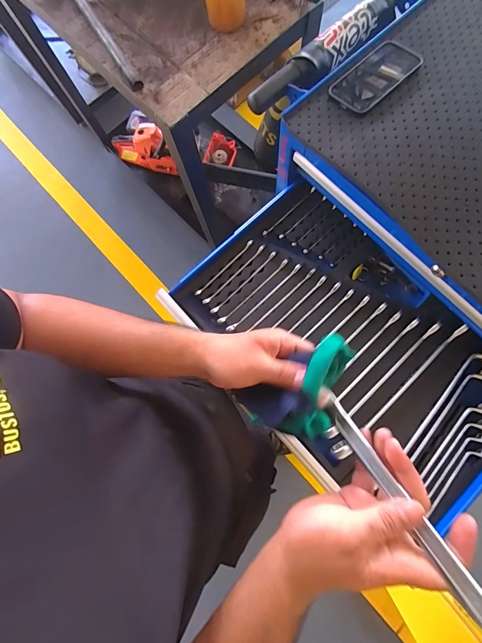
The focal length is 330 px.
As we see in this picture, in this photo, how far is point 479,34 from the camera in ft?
1.611

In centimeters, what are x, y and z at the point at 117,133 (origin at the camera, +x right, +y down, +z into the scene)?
(-55.6, -85.7, 146.3)

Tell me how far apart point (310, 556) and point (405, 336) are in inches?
16.82

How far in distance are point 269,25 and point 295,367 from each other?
82.6 centimetres

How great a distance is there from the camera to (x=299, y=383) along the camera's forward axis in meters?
0.323

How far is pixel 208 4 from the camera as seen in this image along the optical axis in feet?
2.179

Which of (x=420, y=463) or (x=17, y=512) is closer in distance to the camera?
(x=17, y=512)

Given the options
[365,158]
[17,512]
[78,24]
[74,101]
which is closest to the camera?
[17,512]

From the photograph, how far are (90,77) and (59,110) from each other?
24.9 cm

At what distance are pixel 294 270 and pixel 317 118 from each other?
25.6cm

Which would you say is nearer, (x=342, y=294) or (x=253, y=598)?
(x=253, y=598)

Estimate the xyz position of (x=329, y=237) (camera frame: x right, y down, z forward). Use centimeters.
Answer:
(17.3, -16.5, 62.8)

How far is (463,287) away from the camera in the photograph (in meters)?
0.443

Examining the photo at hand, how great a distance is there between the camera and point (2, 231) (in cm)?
178.4

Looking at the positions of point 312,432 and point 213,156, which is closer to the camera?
point 312,432

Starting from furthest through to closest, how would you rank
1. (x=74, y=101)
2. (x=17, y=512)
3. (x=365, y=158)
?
(x=74, y=101)
(x=365, y=158)
(x=17, y=512)

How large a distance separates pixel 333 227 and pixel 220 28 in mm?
559

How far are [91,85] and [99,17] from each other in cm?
111.8

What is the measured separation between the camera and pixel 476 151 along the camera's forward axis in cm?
45.4

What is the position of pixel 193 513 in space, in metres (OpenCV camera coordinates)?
(-0.042, 0.172, 0.322)

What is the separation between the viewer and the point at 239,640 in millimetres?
282

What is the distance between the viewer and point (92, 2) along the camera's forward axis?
2.505ft

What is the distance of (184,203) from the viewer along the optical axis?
147.6 centimetres
